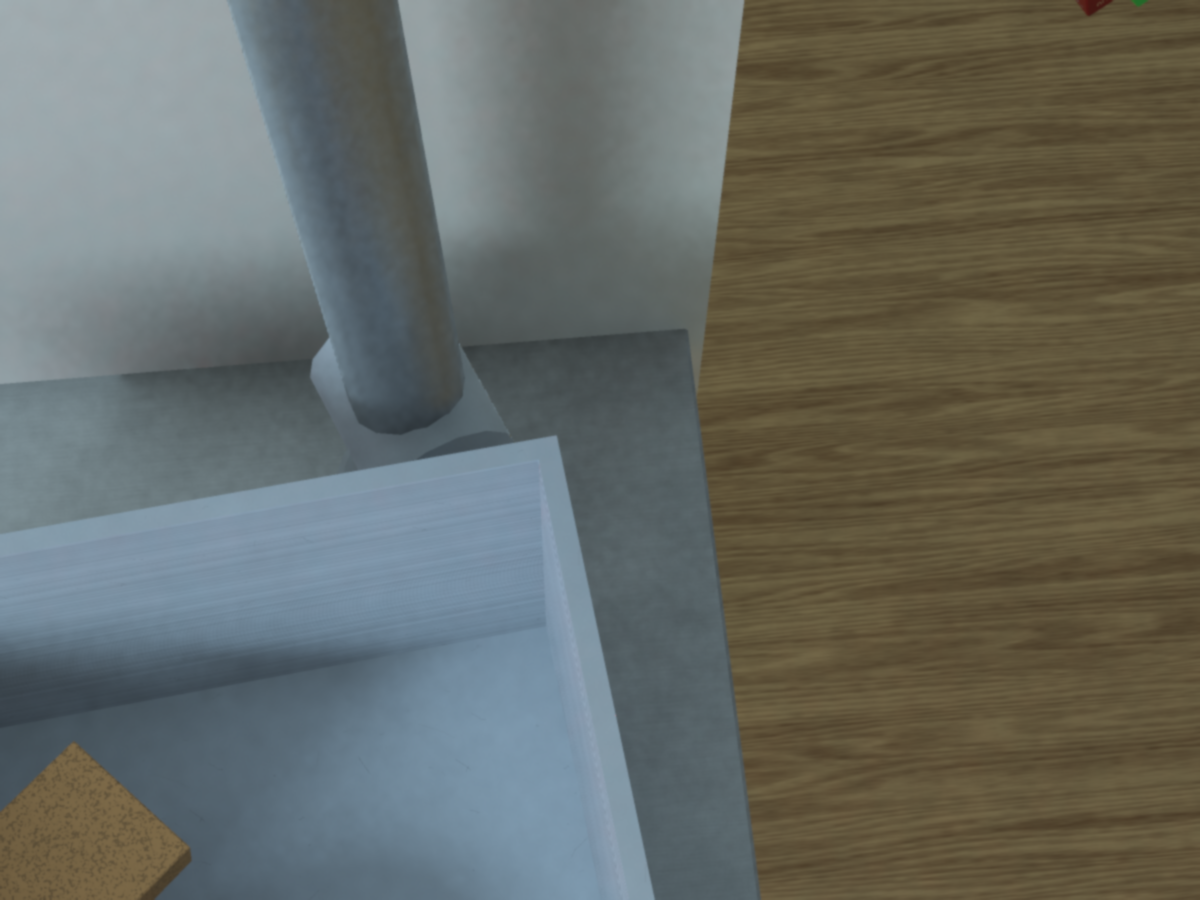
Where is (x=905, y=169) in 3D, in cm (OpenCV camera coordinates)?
(34.6, -31.8, 229.3)

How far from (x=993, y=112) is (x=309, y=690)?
149.0 cm

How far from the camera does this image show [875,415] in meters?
2.17

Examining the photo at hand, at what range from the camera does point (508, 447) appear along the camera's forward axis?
887 millimetres

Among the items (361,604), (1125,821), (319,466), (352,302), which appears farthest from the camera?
(1125,821)

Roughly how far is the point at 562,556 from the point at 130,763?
314mm

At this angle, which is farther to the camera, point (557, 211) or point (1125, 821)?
point (1125, 821)

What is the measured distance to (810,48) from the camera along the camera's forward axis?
236.1 centimetres

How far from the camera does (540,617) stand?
106.8cm

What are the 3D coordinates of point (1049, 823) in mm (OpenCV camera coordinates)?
(441, 366, 1982)

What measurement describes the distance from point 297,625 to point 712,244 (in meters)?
0.30

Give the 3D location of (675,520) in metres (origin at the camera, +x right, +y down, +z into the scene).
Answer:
(0.041, 0.039, 1.111)

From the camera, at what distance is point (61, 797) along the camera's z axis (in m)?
0.93

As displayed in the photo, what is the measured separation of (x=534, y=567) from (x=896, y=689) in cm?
110.4

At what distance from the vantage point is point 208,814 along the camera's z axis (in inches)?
40.86

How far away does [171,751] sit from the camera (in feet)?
3.45

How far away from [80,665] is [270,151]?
27.0cm

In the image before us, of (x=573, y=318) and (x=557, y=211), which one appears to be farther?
(x=573, y=318)

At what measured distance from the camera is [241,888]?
1022 mm

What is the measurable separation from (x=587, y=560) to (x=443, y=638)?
0.09 meters

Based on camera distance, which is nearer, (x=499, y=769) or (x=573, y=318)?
(x=499, y=769)

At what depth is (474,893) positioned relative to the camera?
3.354ft

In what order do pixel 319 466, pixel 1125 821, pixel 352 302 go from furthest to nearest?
pixel 1125 821
pixel 319 466
pixel 352 302
